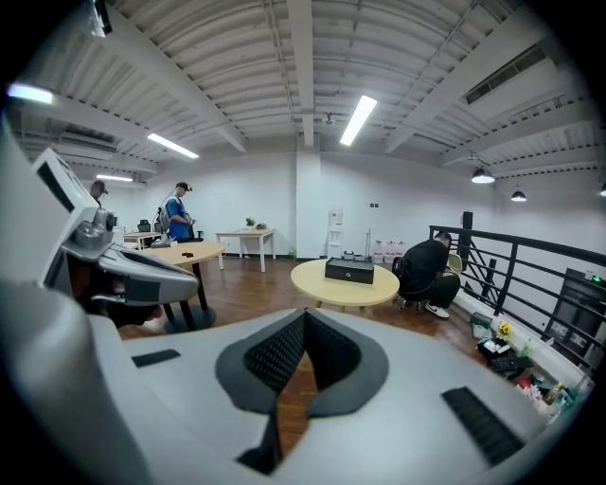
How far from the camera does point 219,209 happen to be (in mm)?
3425

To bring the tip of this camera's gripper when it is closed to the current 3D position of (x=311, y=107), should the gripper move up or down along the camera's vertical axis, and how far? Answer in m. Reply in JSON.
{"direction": "up", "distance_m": 1.959}

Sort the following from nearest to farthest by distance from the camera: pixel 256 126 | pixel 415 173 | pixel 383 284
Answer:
pixel 383 284
pixel 256 126
pixel 415 173

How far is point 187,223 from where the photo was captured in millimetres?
1957

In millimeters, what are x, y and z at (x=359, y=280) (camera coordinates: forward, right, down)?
(647, 267, 195)

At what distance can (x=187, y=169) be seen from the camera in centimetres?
324.9

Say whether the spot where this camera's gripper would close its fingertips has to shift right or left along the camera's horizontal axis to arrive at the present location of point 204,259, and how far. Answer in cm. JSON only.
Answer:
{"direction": "left", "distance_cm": 72.7}

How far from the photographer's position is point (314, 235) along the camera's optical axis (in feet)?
10.56

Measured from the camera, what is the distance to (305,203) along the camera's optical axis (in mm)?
3114

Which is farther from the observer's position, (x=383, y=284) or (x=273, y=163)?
(x=273, y=163)

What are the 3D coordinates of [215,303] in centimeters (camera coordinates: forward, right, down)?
(152.2, -108.8, 78.2)

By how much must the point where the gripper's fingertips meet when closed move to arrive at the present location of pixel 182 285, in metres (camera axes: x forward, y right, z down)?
(0.007, -0.113, -0.008)

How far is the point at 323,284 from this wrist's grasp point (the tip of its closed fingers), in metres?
0.56

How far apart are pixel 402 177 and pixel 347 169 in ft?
4.77

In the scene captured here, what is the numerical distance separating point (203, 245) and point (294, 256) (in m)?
2.26

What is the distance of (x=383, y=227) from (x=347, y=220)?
0.92m

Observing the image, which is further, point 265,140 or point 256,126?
point 265,140

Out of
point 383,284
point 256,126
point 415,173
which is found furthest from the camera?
point 415,173

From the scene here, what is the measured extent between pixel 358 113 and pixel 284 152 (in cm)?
208.6

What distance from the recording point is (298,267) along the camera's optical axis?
2.889ft

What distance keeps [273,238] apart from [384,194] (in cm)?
291.5

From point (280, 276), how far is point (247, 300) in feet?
2.84

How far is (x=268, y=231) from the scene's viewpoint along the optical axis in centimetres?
294.7

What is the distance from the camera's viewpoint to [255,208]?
337.1 cm

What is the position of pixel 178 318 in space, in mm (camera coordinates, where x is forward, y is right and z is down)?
(1068, -1270, 797)

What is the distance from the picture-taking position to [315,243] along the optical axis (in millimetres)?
3250

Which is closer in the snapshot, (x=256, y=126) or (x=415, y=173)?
(x=256, y=126)
